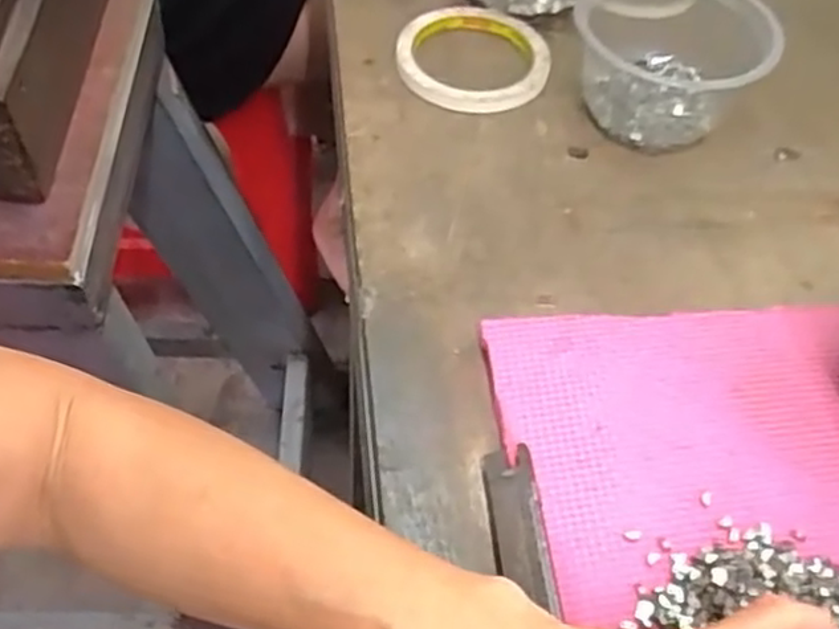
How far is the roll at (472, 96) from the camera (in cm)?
55.0
